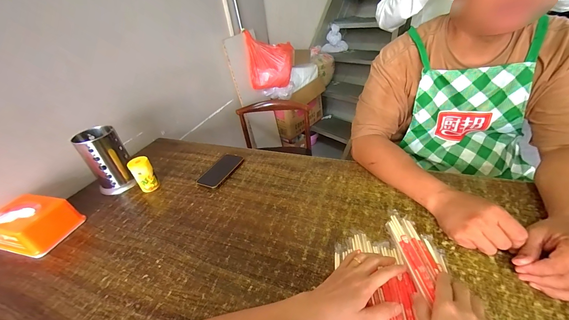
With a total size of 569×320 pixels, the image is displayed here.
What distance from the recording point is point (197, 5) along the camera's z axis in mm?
1063

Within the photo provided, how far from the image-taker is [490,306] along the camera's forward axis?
340 millimetres

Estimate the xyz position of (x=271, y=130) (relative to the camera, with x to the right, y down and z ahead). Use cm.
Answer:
(-8.7, -20.3, 165.3)

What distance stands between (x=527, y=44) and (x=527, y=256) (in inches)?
18.67

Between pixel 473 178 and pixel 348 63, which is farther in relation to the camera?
pixel 348 63

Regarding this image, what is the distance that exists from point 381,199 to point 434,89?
331 millimetres

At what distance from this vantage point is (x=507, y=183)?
1.701 ft

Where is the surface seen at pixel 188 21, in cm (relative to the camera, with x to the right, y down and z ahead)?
(-42.7, -61.3, 106.6)

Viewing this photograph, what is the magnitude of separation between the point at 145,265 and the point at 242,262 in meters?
0.188

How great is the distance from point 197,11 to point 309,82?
0.819 m

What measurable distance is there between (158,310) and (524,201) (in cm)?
70.5

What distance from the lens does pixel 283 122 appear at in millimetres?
1741

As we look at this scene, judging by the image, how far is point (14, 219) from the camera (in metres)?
0.470

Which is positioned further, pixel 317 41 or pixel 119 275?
pixel 317 41

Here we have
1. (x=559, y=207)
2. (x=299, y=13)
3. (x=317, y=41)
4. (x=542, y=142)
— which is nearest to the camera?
(x=559, y=207)

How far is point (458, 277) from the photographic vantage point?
14.93 inches

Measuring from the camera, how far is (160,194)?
62.1 cm

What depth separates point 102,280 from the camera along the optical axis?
435mm

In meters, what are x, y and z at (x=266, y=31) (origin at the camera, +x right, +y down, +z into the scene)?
(-0.124, -0.907, 1.698)

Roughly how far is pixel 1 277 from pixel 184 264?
0.353 metres

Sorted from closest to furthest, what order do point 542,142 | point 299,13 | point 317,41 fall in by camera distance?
point 542,142
point 299,13
point 317,41

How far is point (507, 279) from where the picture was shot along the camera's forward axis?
366 mm
